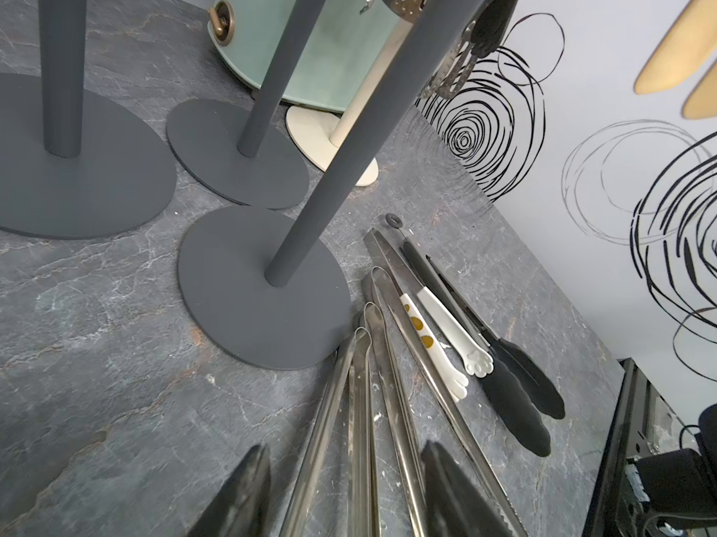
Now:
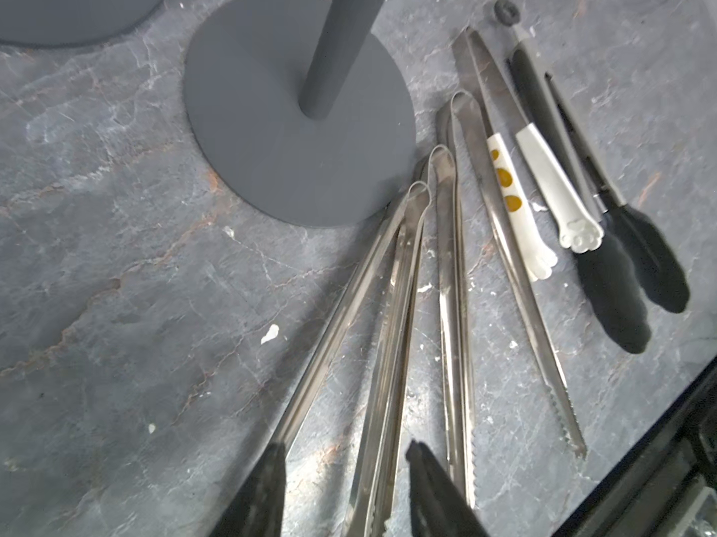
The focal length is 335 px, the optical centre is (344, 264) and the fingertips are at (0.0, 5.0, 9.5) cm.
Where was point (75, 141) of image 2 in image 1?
[79, 308]
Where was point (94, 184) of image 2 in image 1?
[91, 343]
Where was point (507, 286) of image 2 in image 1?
[438, 410]
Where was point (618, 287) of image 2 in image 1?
[516, 401]
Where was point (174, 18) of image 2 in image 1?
[170, 221]
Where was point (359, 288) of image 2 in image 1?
[326, 422]
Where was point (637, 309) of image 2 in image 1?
[535, 418]
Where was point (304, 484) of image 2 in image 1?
out of view
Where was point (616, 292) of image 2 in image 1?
[516, 406]
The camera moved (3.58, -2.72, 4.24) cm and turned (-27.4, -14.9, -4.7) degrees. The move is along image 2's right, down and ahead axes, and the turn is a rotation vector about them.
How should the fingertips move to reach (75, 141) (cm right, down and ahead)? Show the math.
Same point in image 1: (79, 308)
Lens distortion: small
Corrected for the turn = (79, 308) rotated by (27.4, 14.9, 4.7) degrees = (192, 130)
Disparity in x = 192 - 75 = 117 px
Pixels from centre = 192 - 344 = -152 px
Depth = (focal length * move right - pixels from centre * move ahead) / disparity = (335 * 3.58 - (-152) * 4.24) / 117 = (1199.3 - (-644.48)) / 117 = 1843.78 / 117 = 15.8 cm
Right of the camera: about -12.7 cm
Down from the camera: about -5.4 cm
Offset = (right, down, depth) - fingertips = (-12.7, -5.4, 15.8) - (0.0, 5.0, 9.5) = (-12.7, -10.4, 6.3) cm
Would the fingertips close on that exact spot? no
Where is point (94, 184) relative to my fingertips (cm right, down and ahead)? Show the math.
Same point in image 1: (91, 343)
Lens distortion: small
Corrected for the turn = (91, 343) rotated by (27.4, 14.9, 4.7) degrees = (207, 164)
Disparity in x = 207 - 94 = 113 px
Pixels from centre = 207 - 344 = -137 px
Depth = (focal length * move right - pixels from centre * move ahead) / disparity = (335 * 3.58 - (-137) * 4.24) / 113 = (1199.3 - (-580.88)) / 113 = 1780.18 / 113 = 15.8 cm
Right of the camera: about -11.9 cm
Down from the camera: about -3.6 cm
Offset = (right, down, depth) - fingertips = (-11.9, -3.6, 15.8) - (0.0, 5.0, 9.5) = (-11.9, -8.6, 6.3) cm
Would the fingertips close on that exact spot? no
